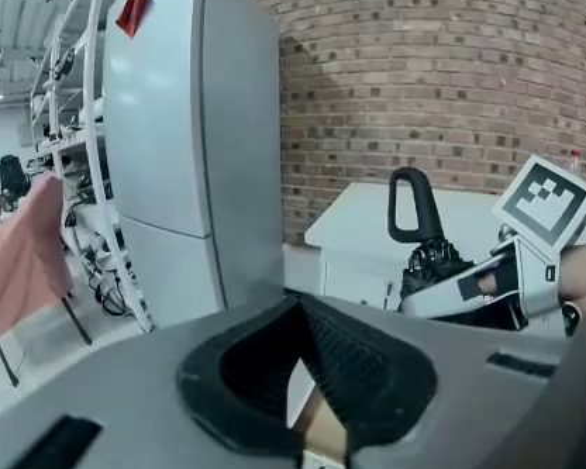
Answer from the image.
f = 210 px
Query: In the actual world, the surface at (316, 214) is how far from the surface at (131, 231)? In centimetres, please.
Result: 83.2 cm.
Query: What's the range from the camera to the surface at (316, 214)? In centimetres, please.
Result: 107.1 cm.
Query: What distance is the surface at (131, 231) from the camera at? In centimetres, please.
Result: 72.5 cm.
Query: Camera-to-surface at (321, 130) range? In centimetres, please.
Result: 87.9 cm.
